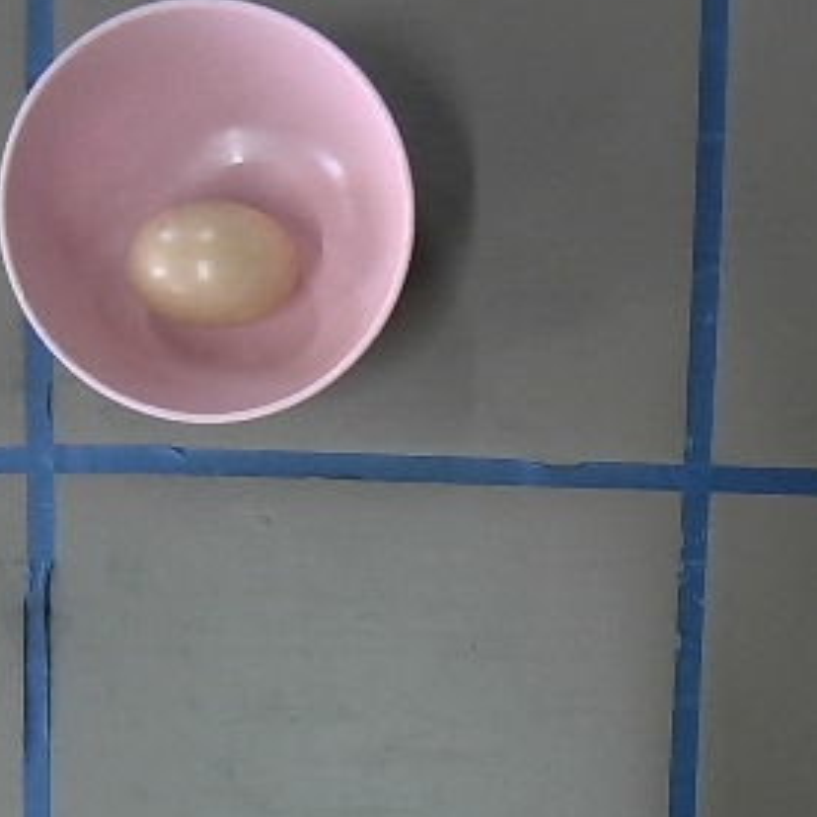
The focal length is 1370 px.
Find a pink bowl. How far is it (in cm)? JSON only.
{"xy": [196, 96], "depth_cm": 46.9}
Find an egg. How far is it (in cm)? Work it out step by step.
Position in the image: (208, 264)
Endpoints: (128, 261), (297, 261)
Span in the image = 297 - 128 = 169 px
Real span: about 5.7 cm
Distance from the camera = focal length * real span / span in the image = 1370 * 5.7 / 169 = 46.2 cm
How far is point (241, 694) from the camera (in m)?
0.510
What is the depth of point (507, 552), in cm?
50.3
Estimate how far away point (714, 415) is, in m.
0.498
